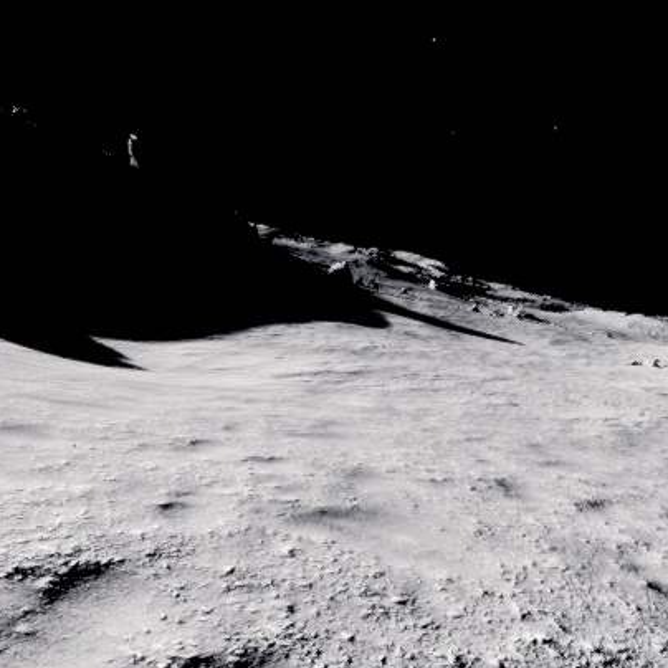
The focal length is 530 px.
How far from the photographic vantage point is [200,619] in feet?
8.52

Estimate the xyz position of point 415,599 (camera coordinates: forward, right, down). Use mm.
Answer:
(3315, 531, 1742)

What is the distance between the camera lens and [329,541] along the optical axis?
3.97m

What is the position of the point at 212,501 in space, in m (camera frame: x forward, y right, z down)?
(4.37, -1.05, 1.46)

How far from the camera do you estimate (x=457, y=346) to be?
156 ft

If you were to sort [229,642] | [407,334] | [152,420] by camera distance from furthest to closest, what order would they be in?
[407,334] > [152,420] > [229,642]

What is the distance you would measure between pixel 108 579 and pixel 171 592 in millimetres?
367

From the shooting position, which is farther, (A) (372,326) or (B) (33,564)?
(A) (372,326)

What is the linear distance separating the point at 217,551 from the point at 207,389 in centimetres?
1152

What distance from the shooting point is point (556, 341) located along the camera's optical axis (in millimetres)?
62086

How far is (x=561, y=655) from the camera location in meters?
3.00

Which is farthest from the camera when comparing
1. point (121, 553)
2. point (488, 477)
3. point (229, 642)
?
point (488, 477)

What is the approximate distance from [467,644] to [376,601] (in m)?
0.58

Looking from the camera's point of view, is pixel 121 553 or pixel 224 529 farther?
pixel 224 529

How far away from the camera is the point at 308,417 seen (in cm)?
1095

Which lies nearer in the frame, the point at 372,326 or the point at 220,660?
the point at 220,660

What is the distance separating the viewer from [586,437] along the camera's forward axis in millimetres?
12701

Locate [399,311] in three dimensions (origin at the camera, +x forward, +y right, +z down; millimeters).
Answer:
(70713, 8343, -2481)

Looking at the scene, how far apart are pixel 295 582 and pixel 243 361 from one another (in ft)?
75.0

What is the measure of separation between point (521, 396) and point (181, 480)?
1791cm

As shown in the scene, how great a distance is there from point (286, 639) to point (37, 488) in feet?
8.64

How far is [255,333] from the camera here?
36395 millimetres

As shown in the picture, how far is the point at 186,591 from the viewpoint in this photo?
2835mm
